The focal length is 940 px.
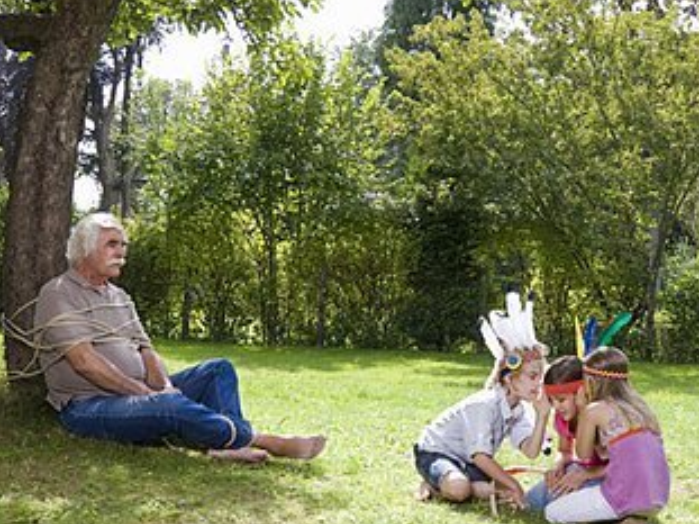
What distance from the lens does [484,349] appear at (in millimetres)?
20152

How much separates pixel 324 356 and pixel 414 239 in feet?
13.4

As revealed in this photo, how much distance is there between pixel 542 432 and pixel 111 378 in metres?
2.77

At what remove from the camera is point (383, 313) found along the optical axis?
20.5 meters

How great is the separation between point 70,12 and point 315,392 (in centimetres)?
528

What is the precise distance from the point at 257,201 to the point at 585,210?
7.06 meters

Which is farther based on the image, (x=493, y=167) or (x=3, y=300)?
(x=493, y=167)

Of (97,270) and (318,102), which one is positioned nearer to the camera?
(97,270)

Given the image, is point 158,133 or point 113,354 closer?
point 113,354

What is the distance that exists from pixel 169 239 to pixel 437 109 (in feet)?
21.8

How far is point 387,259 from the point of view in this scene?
20.4 m

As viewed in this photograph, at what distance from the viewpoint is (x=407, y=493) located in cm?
559

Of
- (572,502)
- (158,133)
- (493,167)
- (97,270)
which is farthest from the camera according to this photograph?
(158,133)

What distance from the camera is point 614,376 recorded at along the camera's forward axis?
16.3 ft

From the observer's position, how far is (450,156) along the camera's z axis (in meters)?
20.2

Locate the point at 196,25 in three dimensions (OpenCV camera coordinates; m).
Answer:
(-1.46, -2.29, 9.36)

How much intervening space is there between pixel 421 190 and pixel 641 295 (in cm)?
521

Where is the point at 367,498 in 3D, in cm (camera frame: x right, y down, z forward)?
(11, 137, 542)

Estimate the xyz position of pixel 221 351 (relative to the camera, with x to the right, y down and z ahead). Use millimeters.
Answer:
(-2352, 1680, 17793)

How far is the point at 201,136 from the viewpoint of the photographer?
21017 millimetres

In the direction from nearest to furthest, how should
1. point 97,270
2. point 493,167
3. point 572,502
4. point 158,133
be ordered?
point 572,502 < point 97,270 < point 493,167 < point 158,133

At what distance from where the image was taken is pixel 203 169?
68.3ft

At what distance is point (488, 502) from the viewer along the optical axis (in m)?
5.40
